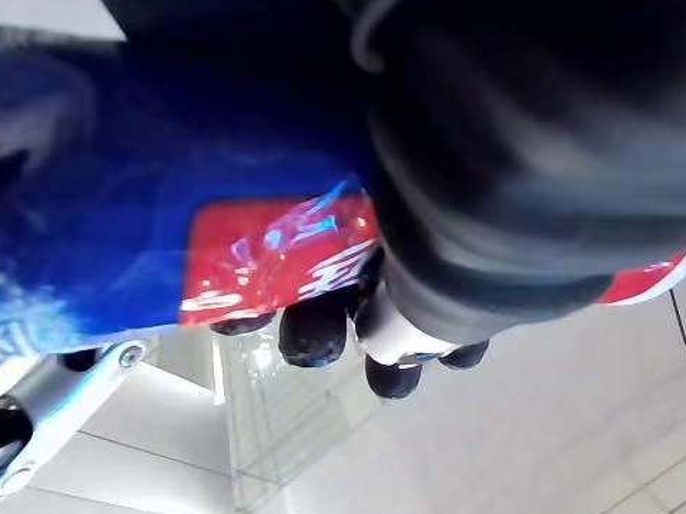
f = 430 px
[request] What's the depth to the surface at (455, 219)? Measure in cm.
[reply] 7.8 cm
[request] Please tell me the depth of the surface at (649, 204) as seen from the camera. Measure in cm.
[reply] 6.6 cm
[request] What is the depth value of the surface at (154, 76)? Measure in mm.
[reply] 75 mm
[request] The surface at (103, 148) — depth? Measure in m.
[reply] 0.077 m
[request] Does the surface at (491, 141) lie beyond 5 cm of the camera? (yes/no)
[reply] yes
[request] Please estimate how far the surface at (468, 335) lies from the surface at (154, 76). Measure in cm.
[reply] 8.0 cm
